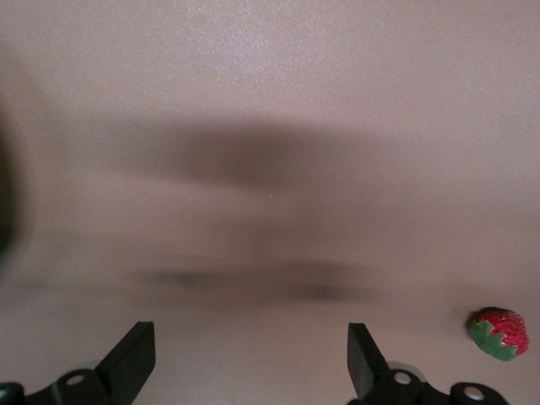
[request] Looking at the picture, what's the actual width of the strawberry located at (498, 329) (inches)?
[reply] 1.3
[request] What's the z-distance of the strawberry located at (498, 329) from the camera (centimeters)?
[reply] 21.5
